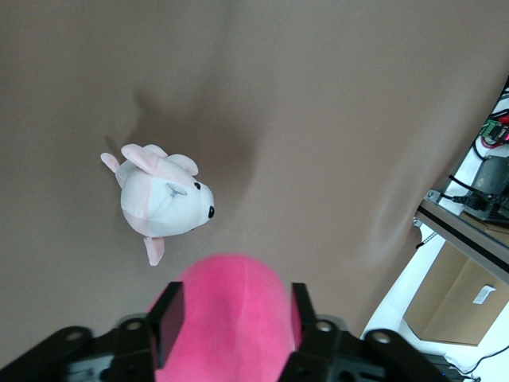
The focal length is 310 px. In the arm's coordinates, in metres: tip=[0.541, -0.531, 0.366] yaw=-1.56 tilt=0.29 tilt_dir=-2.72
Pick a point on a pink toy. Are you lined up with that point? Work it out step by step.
Pink toy: at (235, 337)
Going straight down, the gripper lands at: (233, 267)
Offset right in the picture: about -0.001 m
Offset up in the picture: about -0.023 m
Picture right, in the arm's axes = (cos(yaw), sin(yaw)) = (cos(-1.56), sin(-1.56)) = (0.011, -1.000)
Picture up, in the arm's axes = (-sin(yaw), cos(yaw)) = (1.000, 0.011)
Move = offset right * picture right + offset up * picture up = -0.001 * (0.011, -1.000) + (-0.023) * (1.000, 0.011) = (-0.023, 0.001) m
Goal = tip + move = (0.541, -0.531) + (-0.023, 0.001) = (0.518, -0.530) m
Length of the move = sqrt((-0.023)^2 + 0.001^2) = 0.023 m
Lined up (within 0.02 m)? 0.023 >= 0.02, so no
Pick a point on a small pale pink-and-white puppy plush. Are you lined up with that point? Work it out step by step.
Small pale pink-and-white puppy plush: at (163, 200)
Going straight down, the gripper lands at: (233, 267)
Offset right in the picture: about -0.071 m
Offset up in the picture: about -0.008 m, ignoring height (the point only appears above the landing spot because of the viewpoint)
Picture right, in the arm's axes = (cos(yaw), sin(yaw)) = (cos(-1.56), sin(-1.56)) = (0.011, -1.000)
Picture up, in the arm's axes = (-sin(yaw), cos(yaw)) = (1.000, 0.011)
Move = offset right * picture right + offset up * picture up = -0.071 * (0.011, -1.000) + (-0.008) * (1.000, 0.011) = (-0.009, 0.071) m
Goal = tip + move = (0.541, -0.531) + (-0.009, 0.071) = (0.532, -0.460) m
Length of the move = sqrt((-0.009)^2 + 0.071^2) = 0.072 m
Lined up (within 0.02 m)? 0.072 >= 0.02, so no
